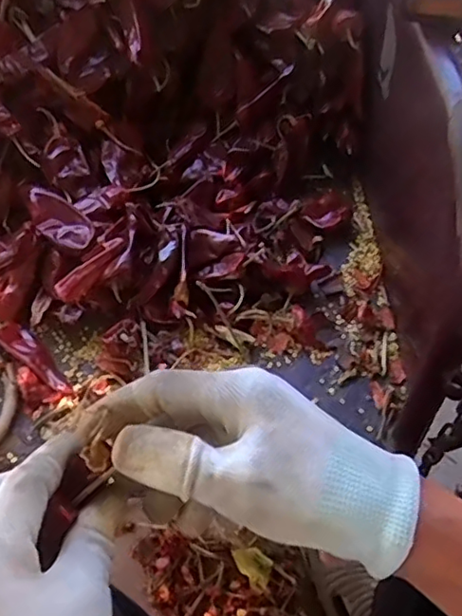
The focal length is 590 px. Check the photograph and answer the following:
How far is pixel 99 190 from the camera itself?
1.687 ft

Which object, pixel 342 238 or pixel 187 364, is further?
pixel 342 238

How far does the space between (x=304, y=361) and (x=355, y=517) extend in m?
0.23

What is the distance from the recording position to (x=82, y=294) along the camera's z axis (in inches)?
18.11

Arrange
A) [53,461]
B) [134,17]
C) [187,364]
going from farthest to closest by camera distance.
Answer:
[134,17]
[187,364]
[53,461]

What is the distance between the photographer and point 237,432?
0.26 metres

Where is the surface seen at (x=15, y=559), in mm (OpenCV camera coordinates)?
(-84, 97, 234)

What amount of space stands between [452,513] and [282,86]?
417 mm

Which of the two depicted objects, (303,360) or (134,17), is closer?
(303,360)

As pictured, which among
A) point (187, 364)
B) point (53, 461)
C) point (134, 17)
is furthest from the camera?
point (134, 17)

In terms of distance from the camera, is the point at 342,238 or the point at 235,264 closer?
the point at 235,264

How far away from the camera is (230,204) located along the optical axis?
1.770ft

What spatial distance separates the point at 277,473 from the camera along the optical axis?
243mm

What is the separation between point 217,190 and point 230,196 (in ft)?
0.05

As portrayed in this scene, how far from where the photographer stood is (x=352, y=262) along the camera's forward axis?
0.51m

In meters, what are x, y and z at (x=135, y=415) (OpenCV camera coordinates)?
(-0.045, 0.050, 0.277)

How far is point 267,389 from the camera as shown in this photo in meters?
0.27

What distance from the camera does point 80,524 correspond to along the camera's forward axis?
0.896 feet

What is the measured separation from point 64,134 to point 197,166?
125 millimetres

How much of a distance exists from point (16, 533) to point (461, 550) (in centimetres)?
17.9

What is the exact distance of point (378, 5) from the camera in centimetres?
49.4

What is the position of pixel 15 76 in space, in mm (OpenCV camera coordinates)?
(-192, -207, 513)

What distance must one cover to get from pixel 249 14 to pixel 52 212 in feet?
0.87
